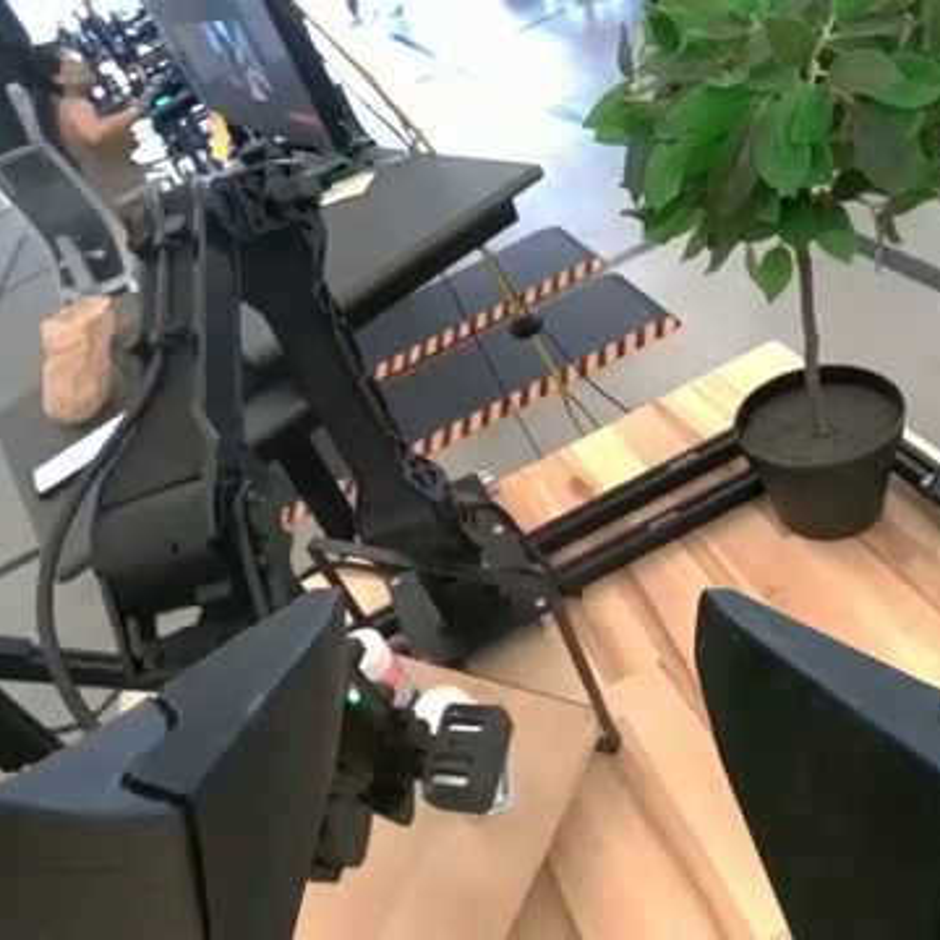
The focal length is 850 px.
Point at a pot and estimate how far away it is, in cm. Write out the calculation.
Pixel: (826, 468)
Opposite edges: (736, 428), (890, 466)
Size in the image = √((890 − 736)² + (466 − 428)²) = 159 px
Physical size ≈ 11.5 cm
Depth = focal length × physical size ÷ size in the image = 850 × 11.5 ÷ 159 = 61.5 cm
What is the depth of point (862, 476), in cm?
61.7
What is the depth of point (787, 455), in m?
0.634
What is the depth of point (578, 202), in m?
3.350
